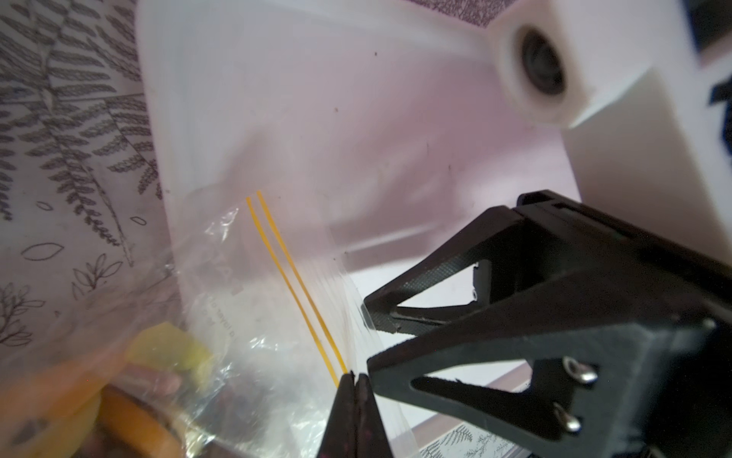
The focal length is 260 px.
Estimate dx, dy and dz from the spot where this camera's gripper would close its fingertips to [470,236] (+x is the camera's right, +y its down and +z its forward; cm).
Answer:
(5.0, -5.1, 1.9)

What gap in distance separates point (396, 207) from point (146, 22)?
4.96 inches

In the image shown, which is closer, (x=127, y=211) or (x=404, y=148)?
(x=127, y=211)

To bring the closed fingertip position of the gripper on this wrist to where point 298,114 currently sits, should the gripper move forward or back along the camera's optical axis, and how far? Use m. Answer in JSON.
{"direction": "forward", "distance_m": 0.020}

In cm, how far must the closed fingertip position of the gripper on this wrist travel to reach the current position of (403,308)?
4.5

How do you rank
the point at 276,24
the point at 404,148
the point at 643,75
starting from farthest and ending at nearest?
the point at 404,148, the point at 276,24, the point at 643,75

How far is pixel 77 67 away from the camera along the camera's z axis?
0.08 meters

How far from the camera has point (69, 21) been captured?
0.08 m

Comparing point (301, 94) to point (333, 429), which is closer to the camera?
point (333, 429)

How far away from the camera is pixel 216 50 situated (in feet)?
0.32

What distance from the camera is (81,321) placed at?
0.10 m

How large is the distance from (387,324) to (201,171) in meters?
0.11

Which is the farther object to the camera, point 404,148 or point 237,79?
point 404,148

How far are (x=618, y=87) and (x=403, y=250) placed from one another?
11.2 centimetres

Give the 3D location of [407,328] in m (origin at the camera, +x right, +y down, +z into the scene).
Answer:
(0.026, 0.044, 0.132)

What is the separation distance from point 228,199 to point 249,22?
6.6 cm

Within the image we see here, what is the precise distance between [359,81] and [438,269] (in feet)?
0.30

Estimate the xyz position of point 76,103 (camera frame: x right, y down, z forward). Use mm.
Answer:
(-95, -43, 86)

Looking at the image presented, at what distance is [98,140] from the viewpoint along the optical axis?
0.09 m

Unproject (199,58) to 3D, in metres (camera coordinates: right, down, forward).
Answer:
(-0.059, -0.064, 0.097)

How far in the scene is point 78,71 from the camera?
0.278ft

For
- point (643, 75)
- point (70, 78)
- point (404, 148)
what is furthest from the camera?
point (404, 148)

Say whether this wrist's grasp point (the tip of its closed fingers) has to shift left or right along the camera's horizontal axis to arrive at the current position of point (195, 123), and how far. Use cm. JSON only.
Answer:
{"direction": "left", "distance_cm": 6.3}

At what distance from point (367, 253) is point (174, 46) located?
11.7 centimetres

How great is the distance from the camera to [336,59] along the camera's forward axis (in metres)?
0.12

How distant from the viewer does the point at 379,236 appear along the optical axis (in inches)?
5.84

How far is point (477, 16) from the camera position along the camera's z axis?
0.507 ft
